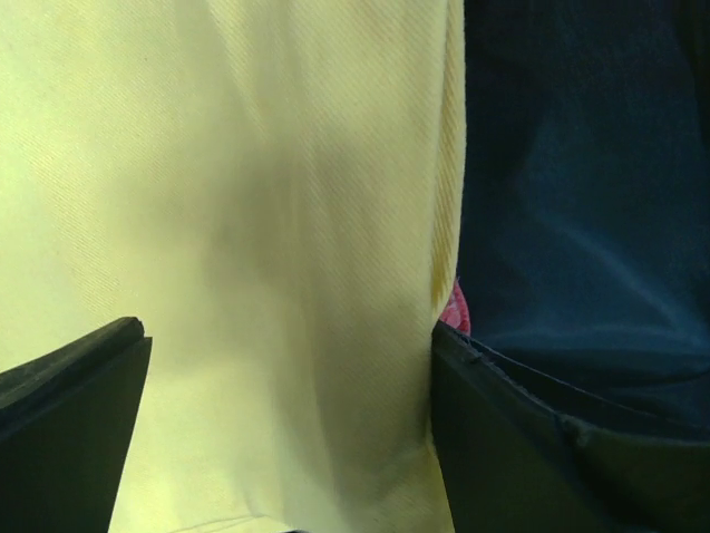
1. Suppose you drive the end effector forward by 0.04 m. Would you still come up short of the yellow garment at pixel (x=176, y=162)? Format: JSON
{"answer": true}
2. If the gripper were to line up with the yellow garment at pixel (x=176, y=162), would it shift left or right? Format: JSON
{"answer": "left"}
